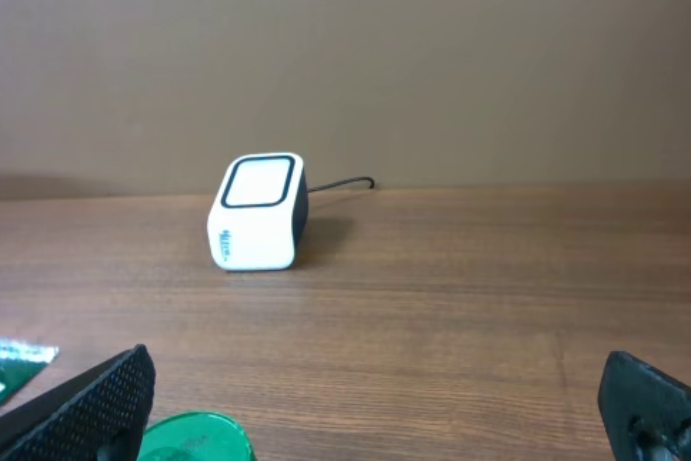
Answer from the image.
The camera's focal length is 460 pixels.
After a 3 centimetres push forward along its pointing axis, is the end effector still shy of the green-lidded jar at pixel (196, 437)? Reply YES or NO. -> YES
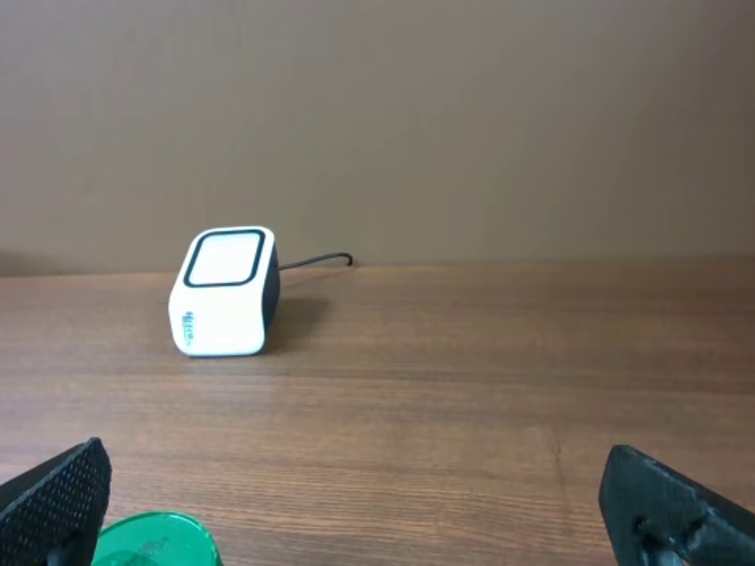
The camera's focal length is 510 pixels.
After a 3.6 centimetres push forward along its pointing axis, is the end effector still shy of the green-lidded jar at pixel (156, 540)? Reply YES or NO. -> YES
